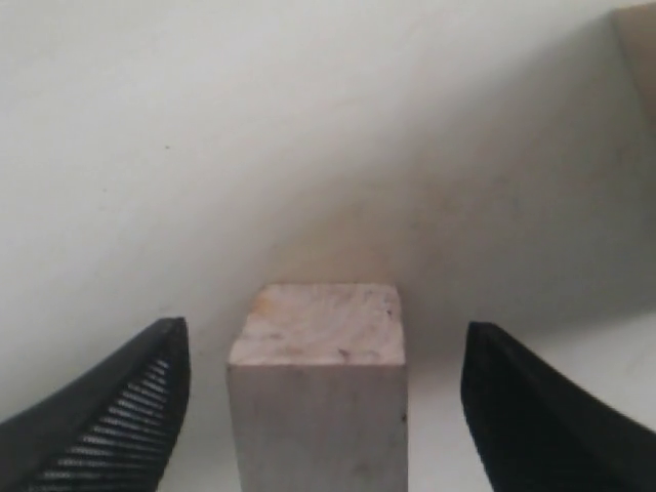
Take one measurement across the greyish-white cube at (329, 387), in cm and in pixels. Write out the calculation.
Actual size ≈ 3.8 cm
Edges: (229, 387), (406, 387)
Size in pixels = 406 - 229 = 177 px
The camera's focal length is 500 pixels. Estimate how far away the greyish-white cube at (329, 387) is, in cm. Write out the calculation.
Distance from the camera = focal length · actual size / size in pixels = 500 · 3.8 / 177 = 10.7 cm
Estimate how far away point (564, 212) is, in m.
0.131
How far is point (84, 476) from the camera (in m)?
0.071
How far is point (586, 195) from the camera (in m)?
0.129
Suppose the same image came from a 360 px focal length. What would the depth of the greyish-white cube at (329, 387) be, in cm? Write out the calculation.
Distance from the camera = focal length · actual size / size in pixels = 360 · 3.8 / 177 = 7.7 cm
